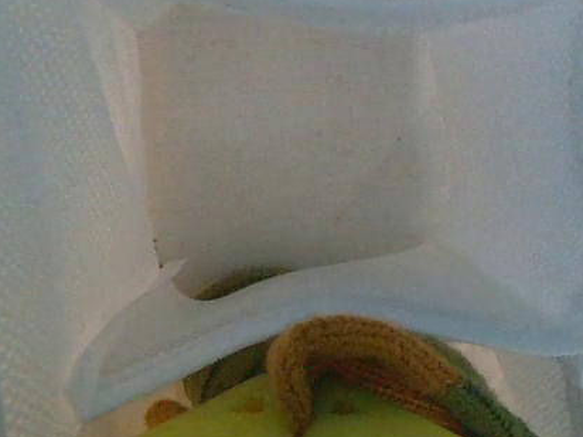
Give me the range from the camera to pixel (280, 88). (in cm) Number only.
15.4
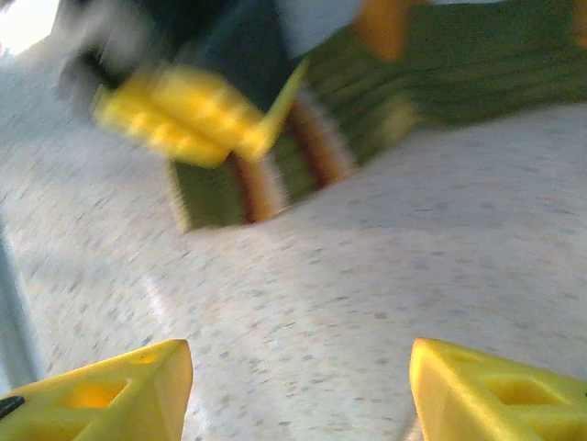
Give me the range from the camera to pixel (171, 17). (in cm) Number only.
10.7
